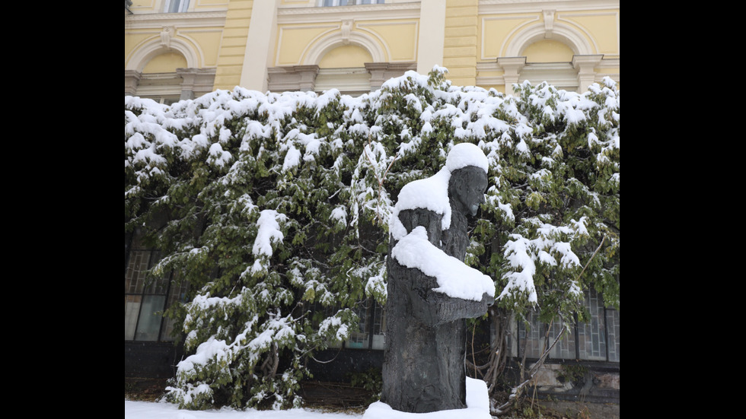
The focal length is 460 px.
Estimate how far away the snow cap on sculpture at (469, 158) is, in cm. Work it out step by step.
Opposite edges: (445, 161), (488, 161)
Physical span ≈ 28.0 cm
Span in pixels = 488 − 445 = 43 px
Depth = focal length × physical span ÷ span in pixels = 460 × 28.0 ÷ 43 = 299.5 cm
